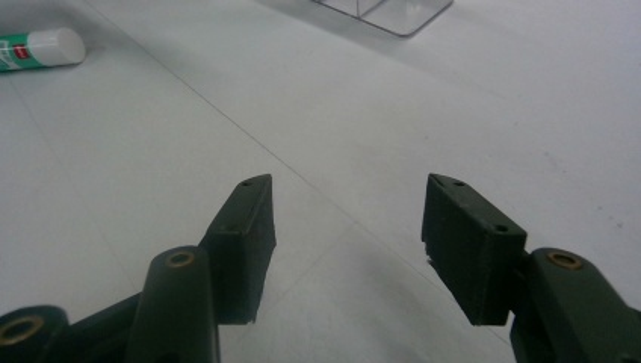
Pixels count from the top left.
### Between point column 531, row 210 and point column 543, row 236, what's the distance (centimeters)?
approx. 1.2 cm

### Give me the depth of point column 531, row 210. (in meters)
approx. 0.145 m

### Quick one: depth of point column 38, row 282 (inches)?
approx. 6.3 in

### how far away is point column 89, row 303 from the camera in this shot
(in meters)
approx. 0.150 m

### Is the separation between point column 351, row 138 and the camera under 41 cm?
yes

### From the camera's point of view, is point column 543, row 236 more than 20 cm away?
no

